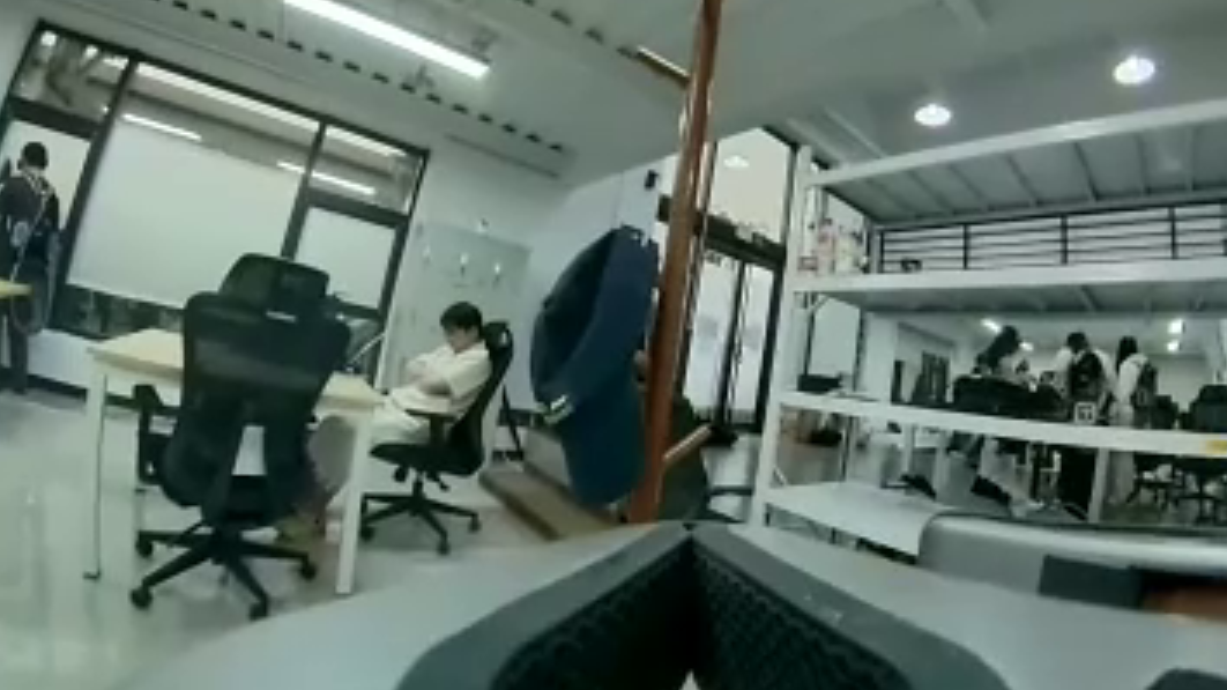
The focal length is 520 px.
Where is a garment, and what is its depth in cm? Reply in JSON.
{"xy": [590, 365], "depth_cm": 49.9}
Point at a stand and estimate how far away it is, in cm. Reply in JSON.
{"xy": [688, 227], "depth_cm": 62.2}
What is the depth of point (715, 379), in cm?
573.1
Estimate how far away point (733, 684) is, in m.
0.08
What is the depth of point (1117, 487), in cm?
328.0
